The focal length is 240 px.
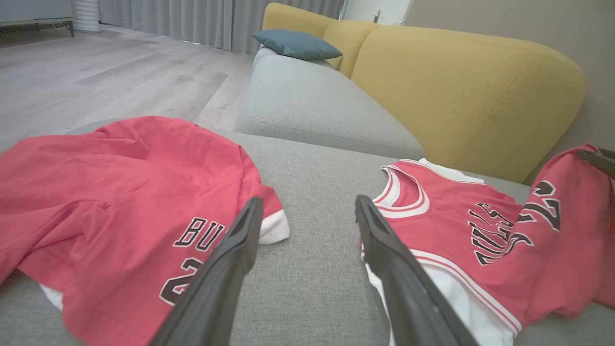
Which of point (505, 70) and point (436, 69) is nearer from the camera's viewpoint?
point (505, 70)

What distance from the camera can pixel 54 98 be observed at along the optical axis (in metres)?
1.06

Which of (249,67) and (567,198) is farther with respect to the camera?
(249,67)

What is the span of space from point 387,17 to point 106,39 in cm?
265.7

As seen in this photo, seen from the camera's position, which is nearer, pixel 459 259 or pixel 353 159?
pixel 459 259

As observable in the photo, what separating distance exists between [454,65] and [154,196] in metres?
0.85

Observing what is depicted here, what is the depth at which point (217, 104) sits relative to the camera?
148.7 centimetres

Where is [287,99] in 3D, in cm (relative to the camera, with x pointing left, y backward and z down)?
(5.9, -67.7, -24.2)

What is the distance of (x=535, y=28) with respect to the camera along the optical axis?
0.76 m

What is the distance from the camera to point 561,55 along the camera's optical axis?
555mm

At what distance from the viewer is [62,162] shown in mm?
202

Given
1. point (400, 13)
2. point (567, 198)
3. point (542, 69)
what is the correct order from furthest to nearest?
point (400, 13) > point (542, 69) > point (567, 198)

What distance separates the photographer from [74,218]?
159 mm

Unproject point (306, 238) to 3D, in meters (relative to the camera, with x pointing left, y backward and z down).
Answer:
(0.001, -0.232, 0.054)

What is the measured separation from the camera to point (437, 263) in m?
0.21

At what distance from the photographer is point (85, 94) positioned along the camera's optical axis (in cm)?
117.2

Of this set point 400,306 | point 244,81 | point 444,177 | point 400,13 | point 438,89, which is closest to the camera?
point 400,306

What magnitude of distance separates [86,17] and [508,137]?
3.54 meters

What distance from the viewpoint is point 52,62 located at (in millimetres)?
1420

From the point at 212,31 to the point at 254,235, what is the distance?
380.4 centimetres

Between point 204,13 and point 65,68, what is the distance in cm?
214.5

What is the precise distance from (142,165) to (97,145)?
70 millimetres

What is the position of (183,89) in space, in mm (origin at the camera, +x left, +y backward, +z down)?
(835, -1557, -633)
